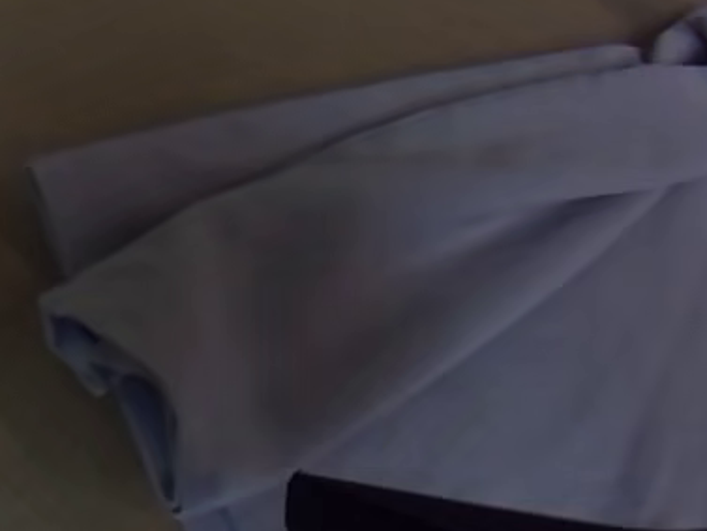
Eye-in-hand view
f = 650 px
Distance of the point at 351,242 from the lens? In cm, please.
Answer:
Its depth is about 20.1 centimeters.
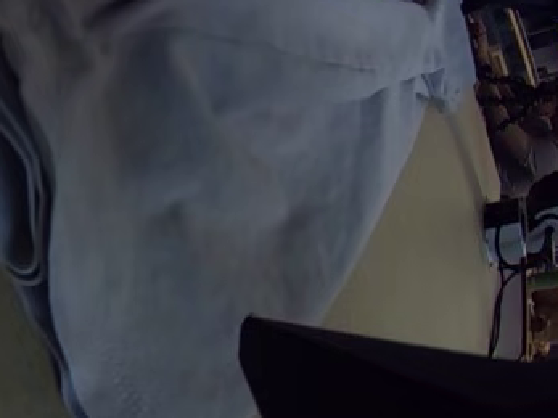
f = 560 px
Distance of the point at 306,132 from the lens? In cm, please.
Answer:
Its depth is about 25.0 centimeters.
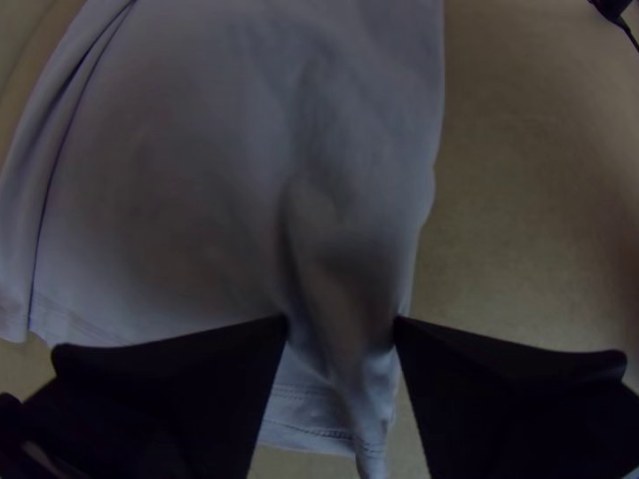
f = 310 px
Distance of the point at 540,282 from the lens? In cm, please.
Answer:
Its depth is about 11.3 centimeters.
